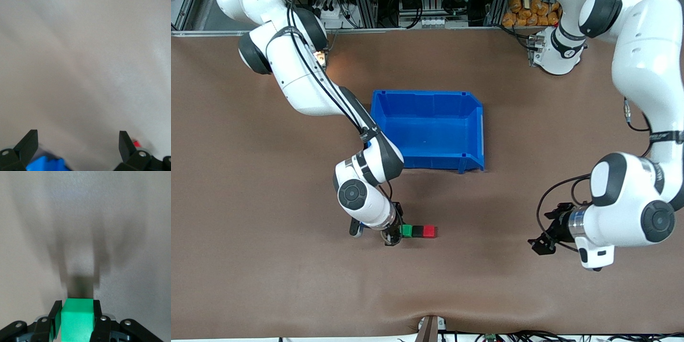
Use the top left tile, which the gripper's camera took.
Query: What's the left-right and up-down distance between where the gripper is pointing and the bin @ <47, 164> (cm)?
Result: 9.9 cm left; 16.4 cm down
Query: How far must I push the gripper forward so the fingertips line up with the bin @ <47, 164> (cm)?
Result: 19.3 cm
